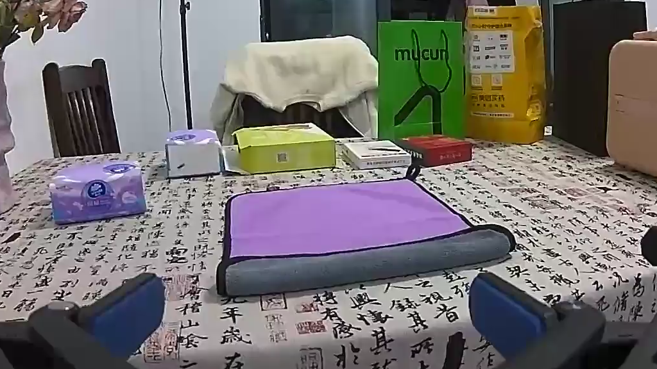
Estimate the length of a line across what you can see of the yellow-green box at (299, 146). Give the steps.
True size ≈ 17.2 cm
Opposite edges: (238, 151), (335, 144)
Size in the image = √((335 - 238)² + (151 - 144)²) = 97 px
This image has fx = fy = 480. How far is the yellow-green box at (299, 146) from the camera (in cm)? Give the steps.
Depth = focal length × true size / size in the image = 480 × 17.2 / 97 = 85.1 cm
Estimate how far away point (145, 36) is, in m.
2.027
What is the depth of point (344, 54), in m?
1.822
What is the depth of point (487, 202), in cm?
63.7
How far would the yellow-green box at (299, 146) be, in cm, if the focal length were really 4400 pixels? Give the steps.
Depth = focal length × true size / size in the image = 4400 × 17.2 / 97 = 780.2 cm
